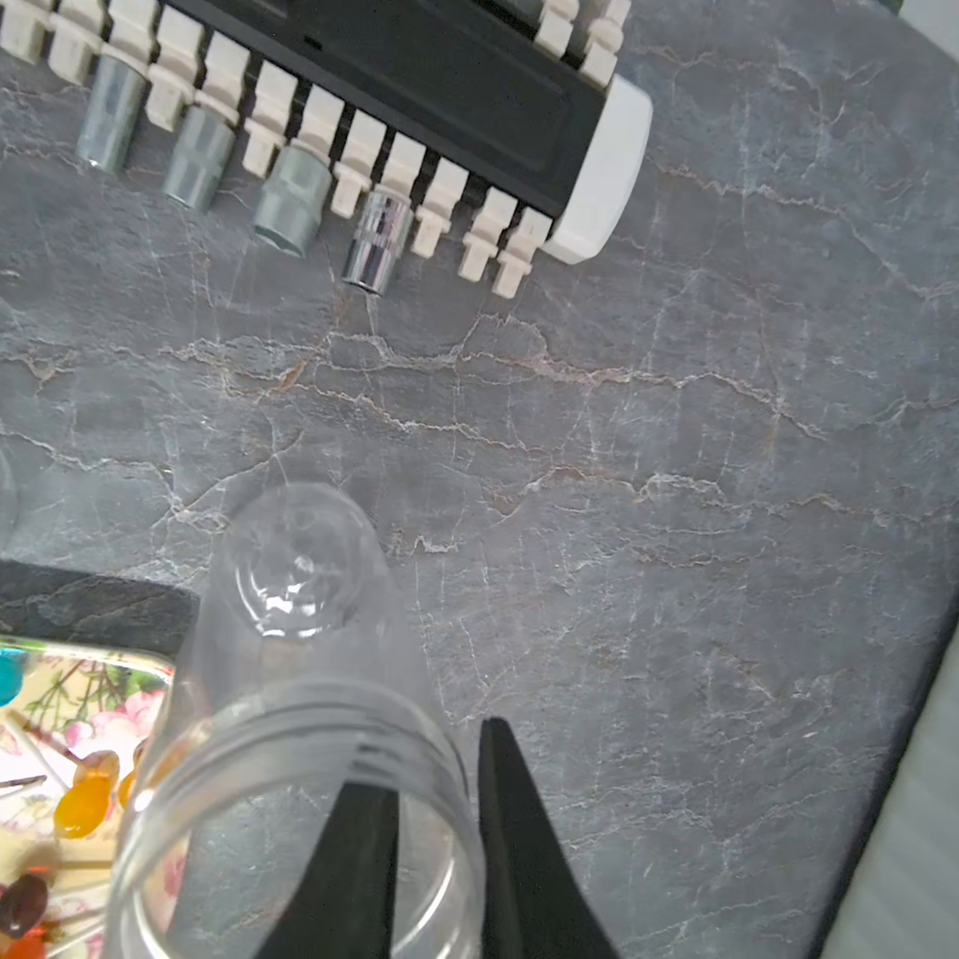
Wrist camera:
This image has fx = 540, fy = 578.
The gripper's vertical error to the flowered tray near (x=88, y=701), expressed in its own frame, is 50 millimetres down.
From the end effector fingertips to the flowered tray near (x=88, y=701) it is 132 millimetres.
